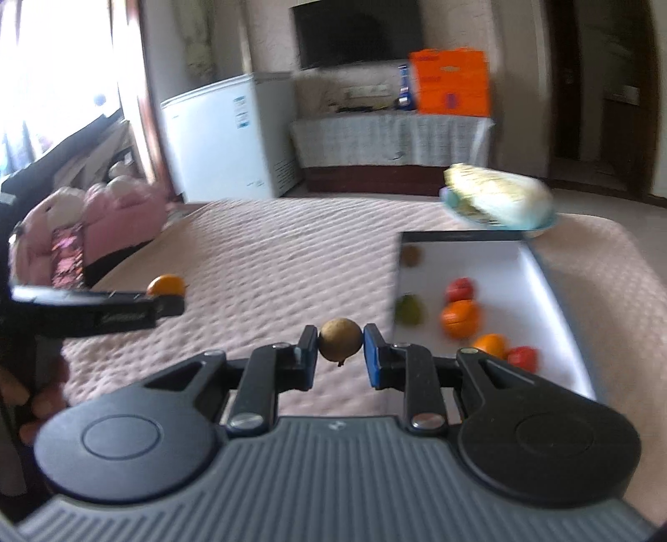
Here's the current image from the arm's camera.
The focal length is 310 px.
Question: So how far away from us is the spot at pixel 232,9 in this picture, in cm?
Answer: 183.6 centimeters.

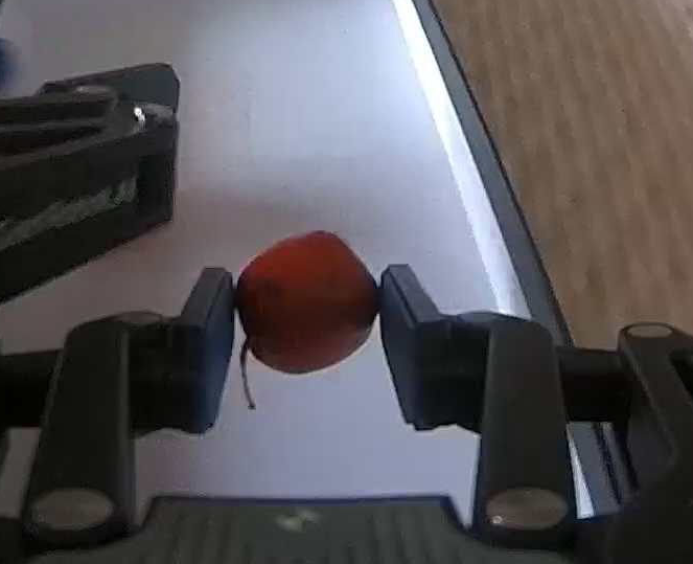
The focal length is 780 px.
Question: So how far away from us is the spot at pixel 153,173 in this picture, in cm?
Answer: 12.7 centimeters.

